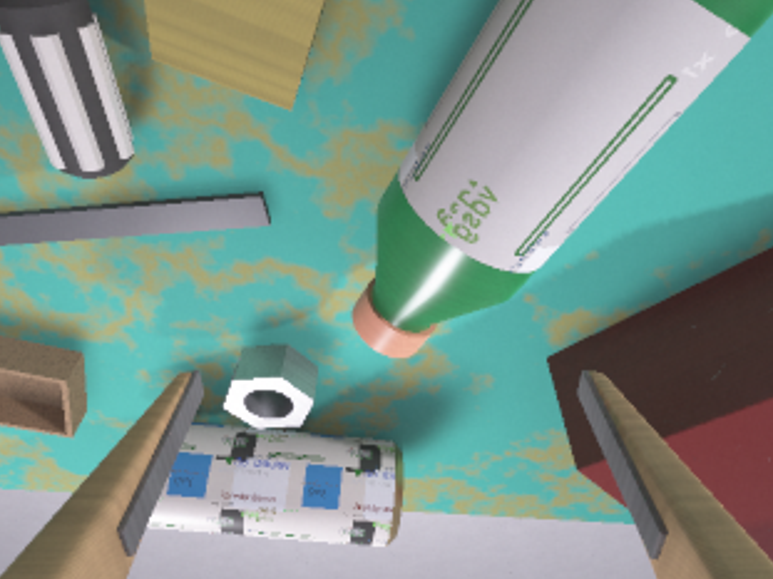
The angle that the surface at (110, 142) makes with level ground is 53 degrees.
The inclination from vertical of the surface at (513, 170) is 69 degrees.
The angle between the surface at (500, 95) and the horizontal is 50 degrees.
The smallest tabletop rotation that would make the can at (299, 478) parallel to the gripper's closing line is 9 degrees.
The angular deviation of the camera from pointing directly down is 43 degrees.
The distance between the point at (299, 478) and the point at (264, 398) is 4 cm.
